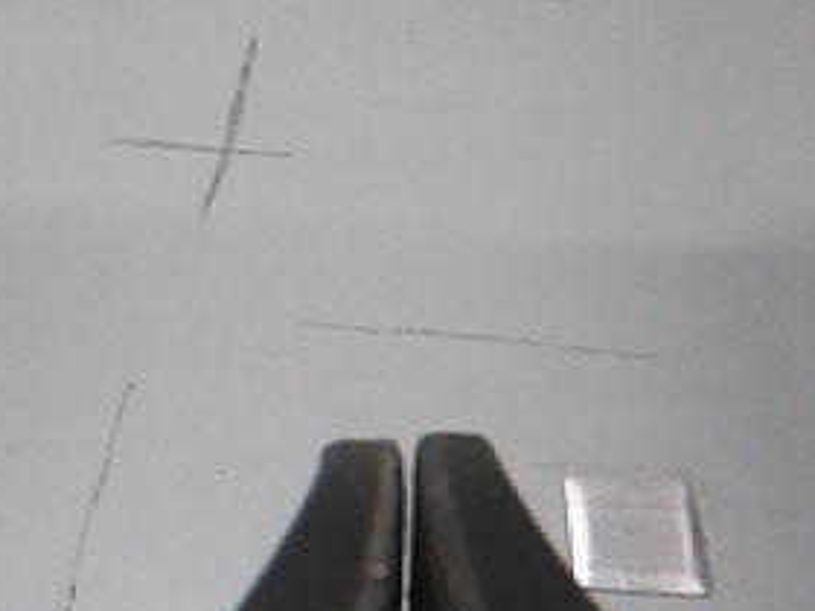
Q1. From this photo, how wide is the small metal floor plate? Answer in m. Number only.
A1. 0.12

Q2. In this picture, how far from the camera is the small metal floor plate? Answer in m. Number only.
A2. 1.23

